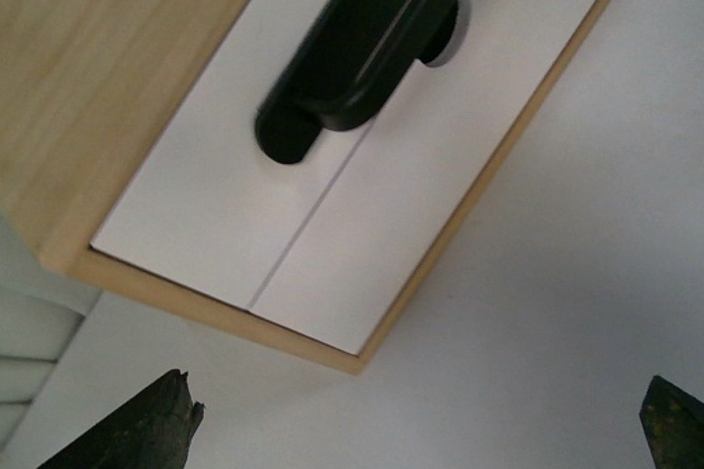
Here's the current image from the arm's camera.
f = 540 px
How much farther forward along the gripper's axis is the handle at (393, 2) than the fingertips? Tell me briefly. Around 14.7 cm forward.
